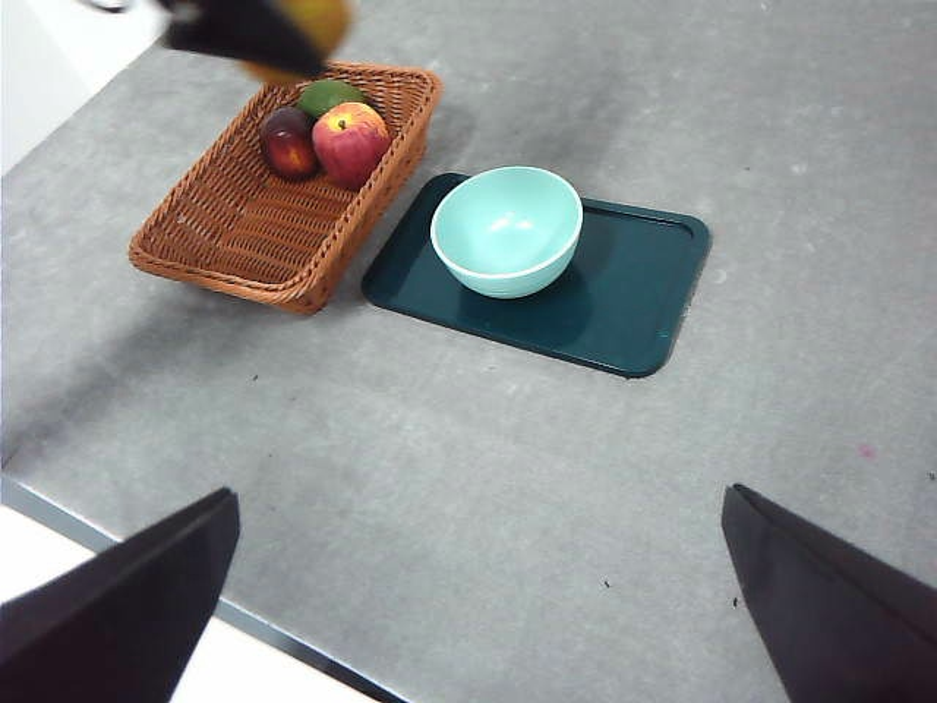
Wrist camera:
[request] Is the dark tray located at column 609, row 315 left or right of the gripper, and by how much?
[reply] Right: 101mm.
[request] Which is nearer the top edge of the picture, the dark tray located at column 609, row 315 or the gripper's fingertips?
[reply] The dark tray located at column 609, row 315.
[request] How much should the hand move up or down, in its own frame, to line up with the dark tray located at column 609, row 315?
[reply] Down: 90mm.
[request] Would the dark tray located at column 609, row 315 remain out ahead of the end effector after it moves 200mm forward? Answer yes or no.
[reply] Yes.
